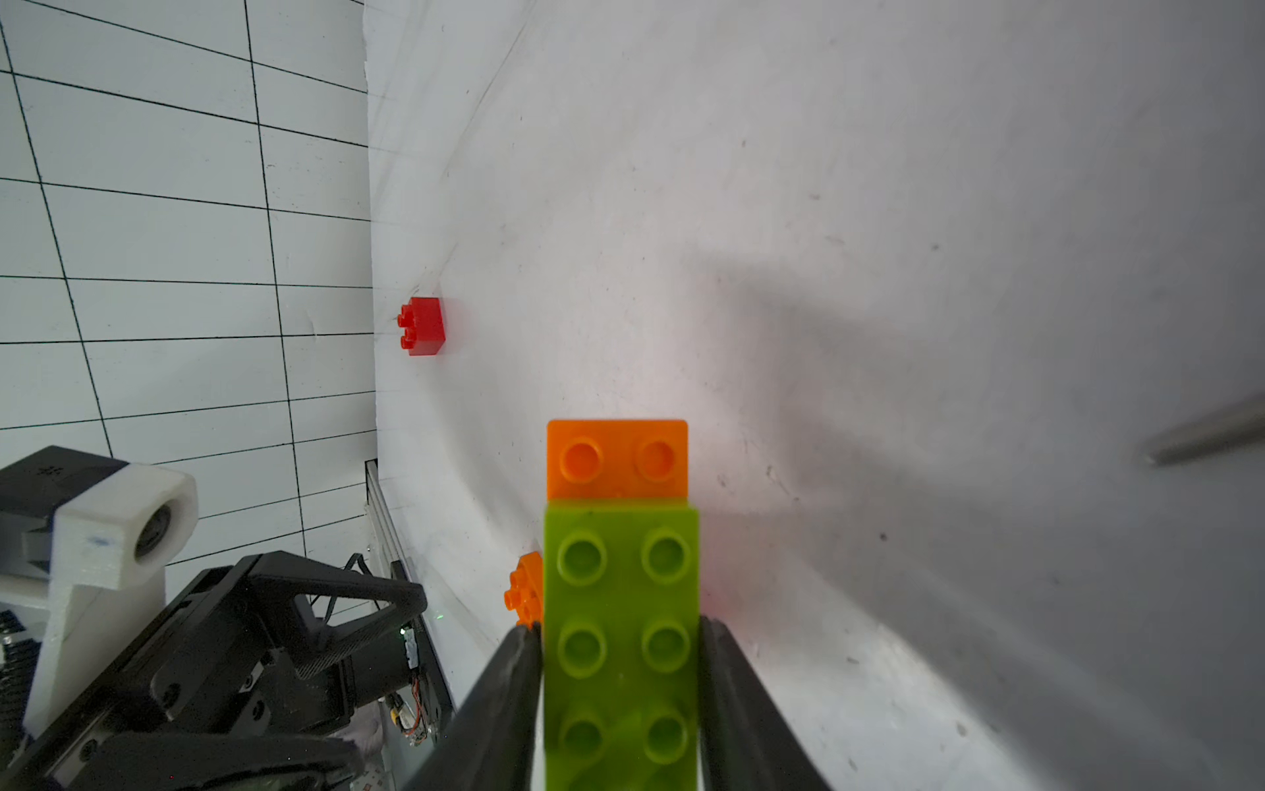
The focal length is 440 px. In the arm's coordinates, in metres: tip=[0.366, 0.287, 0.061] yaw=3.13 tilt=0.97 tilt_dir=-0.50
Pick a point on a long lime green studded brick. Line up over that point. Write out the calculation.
Long lime green studded brick: at (622, 650)
Spot straight below the gripper: (619, 648)
Error right in the image ≈ 0.008 m
Error up in the image ≈ 0.004 m
Image right, in the arm's axes = (cos(yaw), sin(yaw)) = (cos(3.13), sin(3.13)) = (-1.000, 0.012)
Image up, in the arm's axes = (-sin(yaw), cos(yaw)) = (-0.012, -1.000)
Move = error right × image right + error up × image up = 0.008 × (-1.000, 0.012) + 0.004 × (-0.012, -1.000) = (-0.008, -0.004) m
New position = tip + move = (0.366, 0.287) + (-0.008, -0.004) = (0.358, 0.283) m
Length of the move = √((-0.008)² + (-0.004)²) = 0.009 m
Lined up already (within 0.02 m)? 0.009 < 0.02, so yes
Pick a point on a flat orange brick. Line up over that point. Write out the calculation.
Flat orange brick: at (615, 458)
Spot straight below the gripper: (619, 648)
Error right in the image ≈ 0.000 m
Error up in the image ≈ 0.038 m
Image right, in the arm's axes = (cos(yaw), sin(yaw)) = (cos(3.13), sin(3.13)) = (-1.000, 0.012)
Image up, in the arm's axes = (-sin(yaw), cos(yaw)) = (-0.012, -1.000)
Move = error right × image right + error up × image up = 0.000 × (-1.000, 0.012) + 0.038 × (-0.012, -1.000) = (0.000, -0.038) m
New position = tip + move = (0.366, 0.287) + (0.000, -0.038) = (0.366, 0.249) m
Length of the move = √(0.000² + (-0.038)²) = 0.038 m
Lined up already (within 0.02 m)? 0.038 ≥ 0.02, so no
